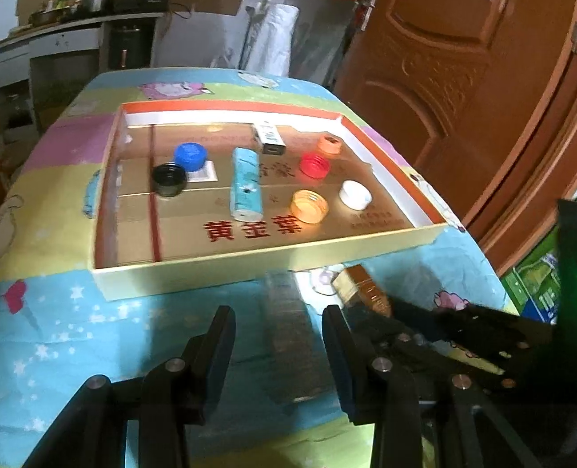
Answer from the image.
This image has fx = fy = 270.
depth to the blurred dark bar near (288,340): 14 centimetres
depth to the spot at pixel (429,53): 58 centimetres
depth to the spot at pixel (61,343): 10 centimetres
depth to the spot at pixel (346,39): 97 centimetres
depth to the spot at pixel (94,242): 12 centimetres
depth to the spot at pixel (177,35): 141 centimetres
